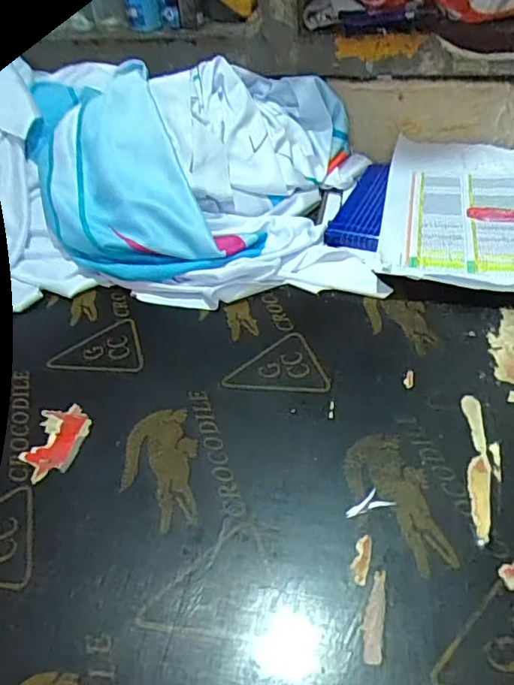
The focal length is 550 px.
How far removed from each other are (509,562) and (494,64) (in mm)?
547

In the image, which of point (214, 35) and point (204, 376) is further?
point (214, 35)

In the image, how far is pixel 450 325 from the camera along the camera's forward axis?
1.658 ft

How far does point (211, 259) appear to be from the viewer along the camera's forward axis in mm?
550

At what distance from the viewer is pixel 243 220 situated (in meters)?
0.614

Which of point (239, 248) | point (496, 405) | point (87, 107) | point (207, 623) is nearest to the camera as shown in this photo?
point (207, 623)

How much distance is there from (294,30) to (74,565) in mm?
597

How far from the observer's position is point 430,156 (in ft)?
2.249

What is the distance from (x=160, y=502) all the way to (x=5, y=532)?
10.6 cm

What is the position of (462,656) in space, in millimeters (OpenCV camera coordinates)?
(112, 171, 298)

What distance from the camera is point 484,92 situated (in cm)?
65.2

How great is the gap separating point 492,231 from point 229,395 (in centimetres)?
32.9

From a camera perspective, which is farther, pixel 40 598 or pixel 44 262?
pixel 44 262

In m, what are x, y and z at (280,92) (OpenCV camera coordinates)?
(0.029, -0.305, 0.667)

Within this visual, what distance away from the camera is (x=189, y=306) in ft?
1.811

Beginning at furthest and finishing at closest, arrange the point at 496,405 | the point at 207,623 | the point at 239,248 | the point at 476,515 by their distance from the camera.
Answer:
the point at 239,248, the point at 496,405, the point at 476,515, the point at 207,623

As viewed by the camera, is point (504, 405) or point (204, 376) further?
point (204, 376)

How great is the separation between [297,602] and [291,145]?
519 millimetres

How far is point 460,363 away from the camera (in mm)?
465

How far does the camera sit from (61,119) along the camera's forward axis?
24.94 inches

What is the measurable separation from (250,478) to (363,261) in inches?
10.90

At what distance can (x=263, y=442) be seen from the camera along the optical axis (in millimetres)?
422

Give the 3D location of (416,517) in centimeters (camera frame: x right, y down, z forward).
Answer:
(10.5, 11.6, 36.1)
